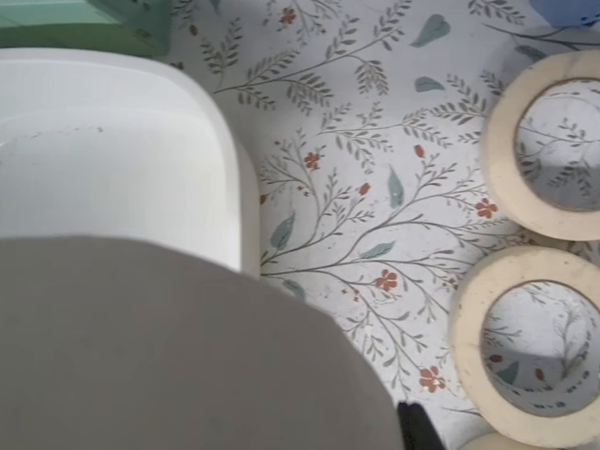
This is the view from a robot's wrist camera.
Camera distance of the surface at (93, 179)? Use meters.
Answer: about 0.382 m
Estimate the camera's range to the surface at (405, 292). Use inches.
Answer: about 11.8 in
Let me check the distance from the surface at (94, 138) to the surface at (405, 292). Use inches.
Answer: about 11.8 in
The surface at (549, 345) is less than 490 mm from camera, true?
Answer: yes
